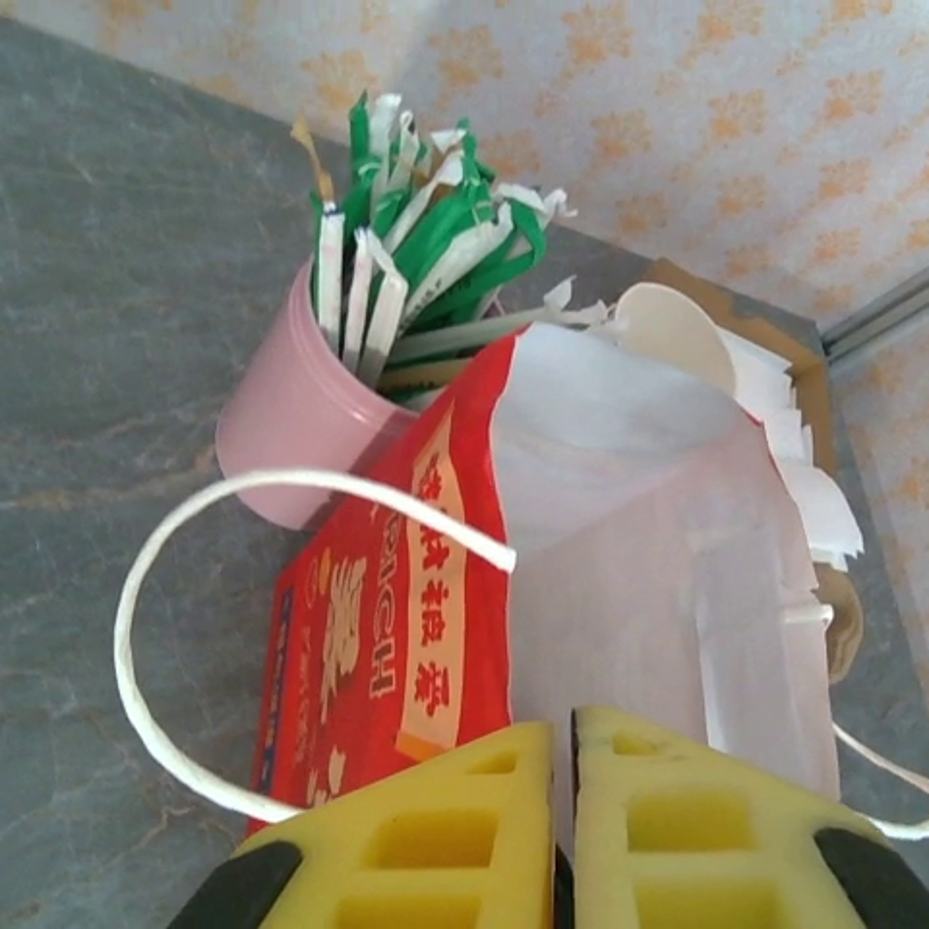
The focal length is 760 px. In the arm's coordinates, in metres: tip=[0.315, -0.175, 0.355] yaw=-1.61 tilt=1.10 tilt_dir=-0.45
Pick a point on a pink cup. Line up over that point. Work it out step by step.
Pink cup: at (300, 411)
Going straight down, the gripper lands at: (115, 847)
Gap right in the picture ≈ 0.015 m
Gap up in the picture ≈ 0.176 m
Picture right, in the arm's axes = (cos(yaw), sin(yaw)) = (cos(-1.61), sin(-1.61)) = (-0.039, -0.999)
Picture up, in the arm's axes = (-sin(yaw), cos(yaw)) = (0.999, -0.039)
Move = gap right × picture right + gap up × picture up = 0.015 × (-0.039, -0.999) + 0.176 × (0.999, -0.039) = (0.175, -0.022) m
New position = tip + move = (0.315, -0.175) + (0.175, -0.022) = (0.490, -0.197) m
Distance to move = √(0.175² + (-0.022)²) = 0.176 m
Lined up to begin with (within 0.02 m)? 0.176 ≥ 0.02, so no
